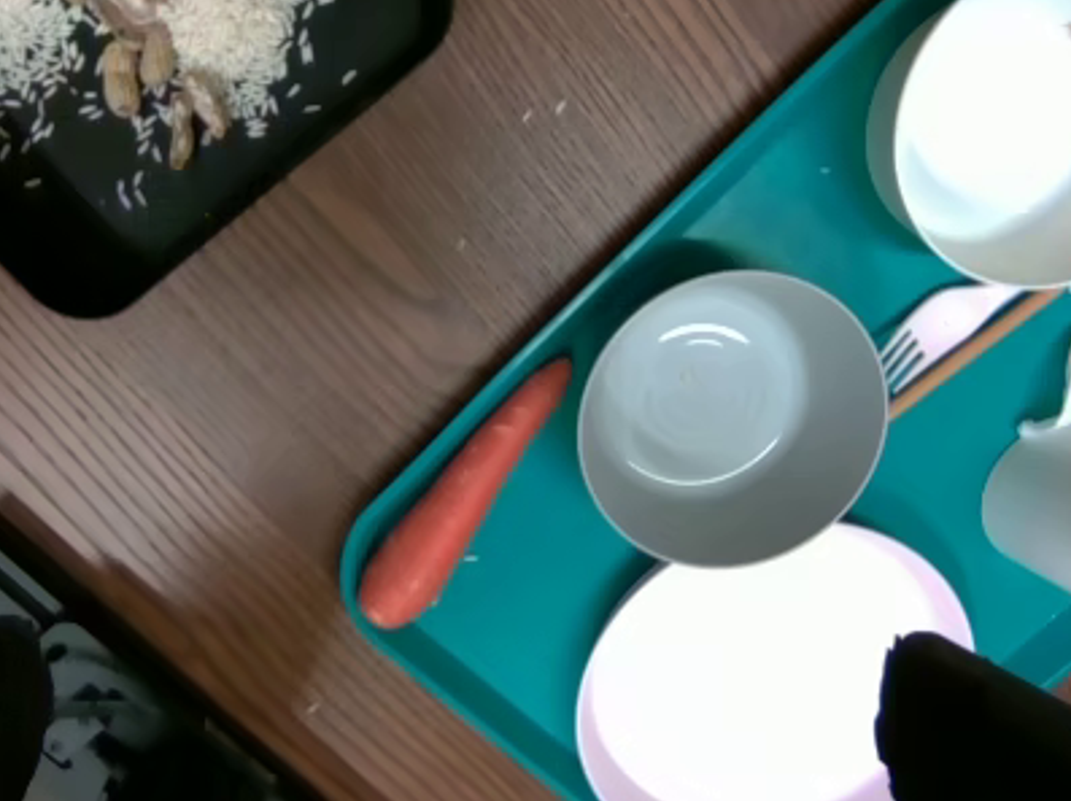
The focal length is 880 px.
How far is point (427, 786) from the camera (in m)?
0.424
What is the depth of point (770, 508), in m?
0.364
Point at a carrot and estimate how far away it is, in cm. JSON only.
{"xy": [406, 573], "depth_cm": 35.9}
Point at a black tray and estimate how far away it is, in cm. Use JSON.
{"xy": [90, 249], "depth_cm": 34.5}
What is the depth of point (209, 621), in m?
0.393
